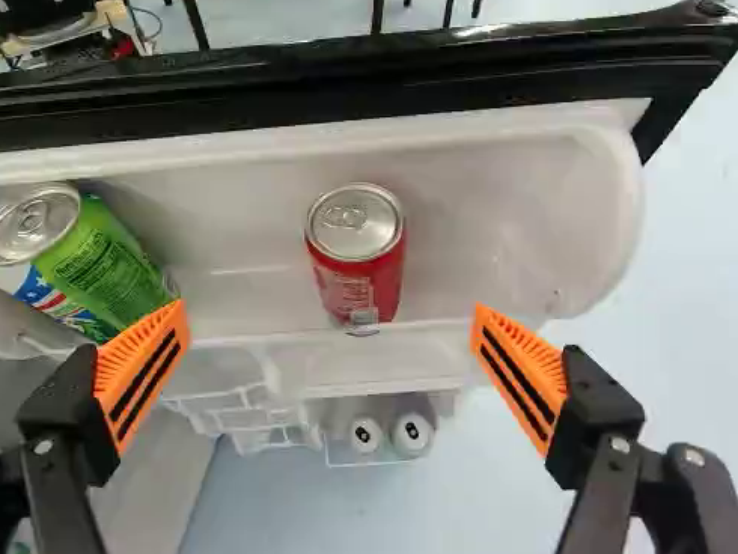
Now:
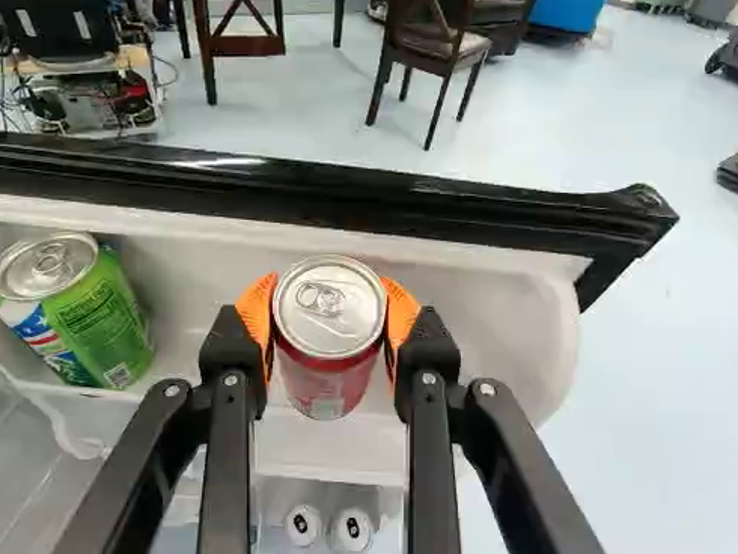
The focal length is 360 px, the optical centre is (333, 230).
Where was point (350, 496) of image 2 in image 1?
[404, 403]
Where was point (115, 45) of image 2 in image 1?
[90, 3]
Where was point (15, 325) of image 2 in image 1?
[16, 292]
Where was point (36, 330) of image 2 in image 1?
[40, 293]
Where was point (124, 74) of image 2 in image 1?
[108, 34]
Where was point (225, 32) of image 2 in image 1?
out of view
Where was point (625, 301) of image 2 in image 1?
[678, 185]
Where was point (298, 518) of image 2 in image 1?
[360, 430]
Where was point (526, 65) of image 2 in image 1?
out of view
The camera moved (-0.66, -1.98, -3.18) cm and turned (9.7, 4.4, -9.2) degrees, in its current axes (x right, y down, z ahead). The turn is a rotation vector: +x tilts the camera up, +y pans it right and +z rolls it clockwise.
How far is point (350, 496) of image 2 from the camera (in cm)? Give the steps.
Same point in image 1: (404, 403)
Lens distortion: small
Corrected for the turn = (404, 403) rotated by (-9.7, -4.4, 9.2) degrees = (345, 491)
Parallax in x = 345 - 350 = -5 px, too small to triangulate
Estimated depth ≈ 57.7 cm
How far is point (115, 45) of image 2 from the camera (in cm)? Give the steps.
Same point in image 1: (90, 3)
Lens distortion: small
Corrected for the turn = (90, 3) rotated by (-9.7, -4.4, 9.2) degrees = (108, 37)
Parallax in y = 37 - 45 = -8 px, too small to triangulate
Estimated depth ≈ 130.2 cm
